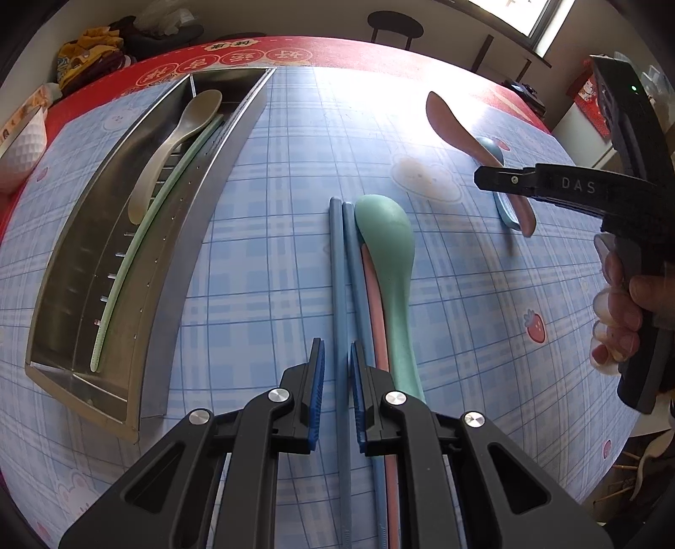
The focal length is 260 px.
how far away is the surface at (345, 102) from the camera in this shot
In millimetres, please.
227 mm
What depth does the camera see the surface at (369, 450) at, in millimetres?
63 mm
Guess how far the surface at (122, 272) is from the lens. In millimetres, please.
120 mm
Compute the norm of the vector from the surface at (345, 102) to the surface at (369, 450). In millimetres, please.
288 mm
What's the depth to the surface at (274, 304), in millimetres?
135 mm
